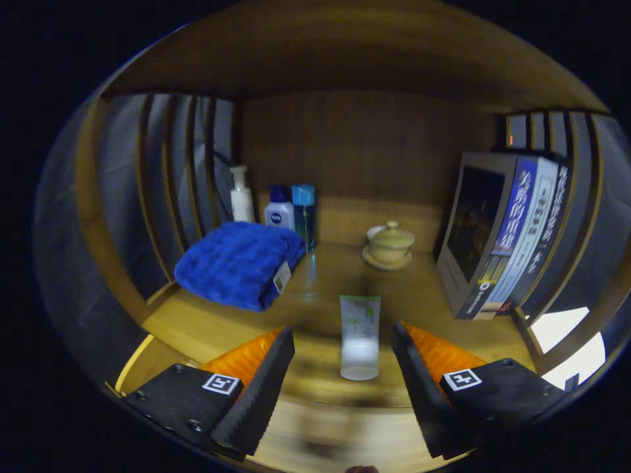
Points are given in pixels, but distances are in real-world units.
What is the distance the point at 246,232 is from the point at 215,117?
27.7 centimetres

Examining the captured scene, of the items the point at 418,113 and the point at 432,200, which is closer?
the point at 418,113

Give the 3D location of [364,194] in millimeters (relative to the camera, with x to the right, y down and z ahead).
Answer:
(96, -98, 414)

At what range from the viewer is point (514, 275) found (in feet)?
0.576

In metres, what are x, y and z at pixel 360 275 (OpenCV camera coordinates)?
(0.075, 0.076, 0.352)

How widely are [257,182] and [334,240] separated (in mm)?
233

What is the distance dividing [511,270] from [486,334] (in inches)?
4.19

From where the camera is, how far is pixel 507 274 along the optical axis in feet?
0.587

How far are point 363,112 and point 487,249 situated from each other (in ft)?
1.123

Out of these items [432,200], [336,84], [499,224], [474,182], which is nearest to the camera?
[499,224]

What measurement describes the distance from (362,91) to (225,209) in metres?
0.387

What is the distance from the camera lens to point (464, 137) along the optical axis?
11.59 inches

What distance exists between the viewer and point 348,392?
0.154 m

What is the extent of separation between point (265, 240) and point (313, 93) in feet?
1.113

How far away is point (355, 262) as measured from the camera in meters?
0.393

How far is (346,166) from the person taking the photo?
0.398 m

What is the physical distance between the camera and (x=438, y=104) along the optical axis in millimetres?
281

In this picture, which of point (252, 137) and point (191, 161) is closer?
point (191, 161)

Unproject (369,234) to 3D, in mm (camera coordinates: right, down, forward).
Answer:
(98, -5, 383)

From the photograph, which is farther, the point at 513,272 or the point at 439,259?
the point at 439,259

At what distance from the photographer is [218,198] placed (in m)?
0.400

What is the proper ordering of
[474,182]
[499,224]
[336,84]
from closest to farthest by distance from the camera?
[499,224] → [474,182] → [336,84]

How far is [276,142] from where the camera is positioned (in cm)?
40.9
